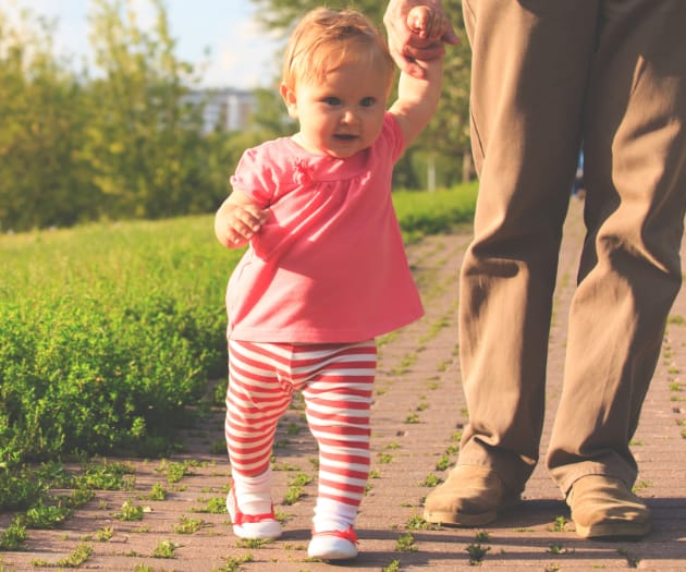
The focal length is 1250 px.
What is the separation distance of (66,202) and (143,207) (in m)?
1.81

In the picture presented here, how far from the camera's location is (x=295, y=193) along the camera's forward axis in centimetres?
333

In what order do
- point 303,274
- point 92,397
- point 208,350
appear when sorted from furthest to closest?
1. point 208,350
2. point 92,397
3. point 303,274

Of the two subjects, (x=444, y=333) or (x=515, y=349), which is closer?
(x=515, y=349)

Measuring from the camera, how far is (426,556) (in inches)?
131

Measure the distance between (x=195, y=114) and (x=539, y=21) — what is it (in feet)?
88.4

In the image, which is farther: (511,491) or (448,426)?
(448,426)

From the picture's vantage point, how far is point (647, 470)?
4234 millimetres

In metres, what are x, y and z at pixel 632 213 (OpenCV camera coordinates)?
(0.81, -0.20, 3.48)

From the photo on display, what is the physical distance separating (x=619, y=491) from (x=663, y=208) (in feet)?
2.64

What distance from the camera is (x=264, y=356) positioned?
3.34 m

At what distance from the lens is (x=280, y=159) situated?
11.0 ft

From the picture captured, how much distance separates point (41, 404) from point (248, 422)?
1372 millimetres

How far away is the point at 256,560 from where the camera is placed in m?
3.30

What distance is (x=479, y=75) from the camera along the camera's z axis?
370 centimetres

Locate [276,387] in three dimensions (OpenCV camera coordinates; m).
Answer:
(-0.18, 0.27, 3.38)

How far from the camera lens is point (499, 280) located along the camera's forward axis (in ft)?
12.3

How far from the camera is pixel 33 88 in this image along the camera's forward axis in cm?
2855

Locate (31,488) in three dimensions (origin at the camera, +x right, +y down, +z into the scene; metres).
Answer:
(-0.97, 0.63, 3.89)

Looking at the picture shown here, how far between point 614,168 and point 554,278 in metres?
0.41

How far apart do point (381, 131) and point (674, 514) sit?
4.65 ft

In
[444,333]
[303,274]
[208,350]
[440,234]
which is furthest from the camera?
[440,234]
